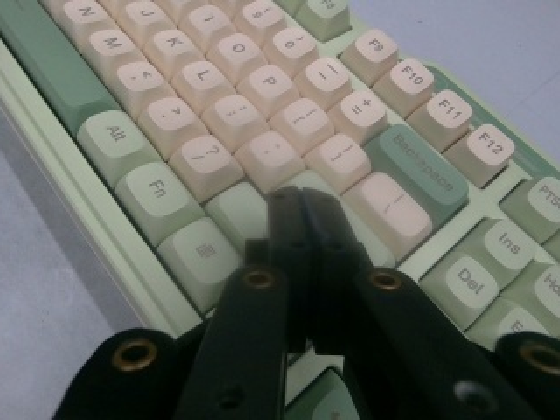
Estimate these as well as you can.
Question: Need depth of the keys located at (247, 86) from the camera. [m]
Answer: approx. 0.135 meters

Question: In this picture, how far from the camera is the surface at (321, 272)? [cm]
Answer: approx. 7.8 centimeters

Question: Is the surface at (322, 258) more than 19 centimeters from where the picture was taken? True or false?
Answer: false

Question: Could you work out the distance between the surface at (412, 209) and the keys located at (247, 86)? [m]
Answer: approx. 0.070 meters

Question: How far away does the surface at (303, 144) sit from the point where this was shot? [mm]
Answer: approx. 128 millimeters

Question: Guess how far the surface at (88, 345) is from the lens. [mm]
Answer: approx. 109 millimeters

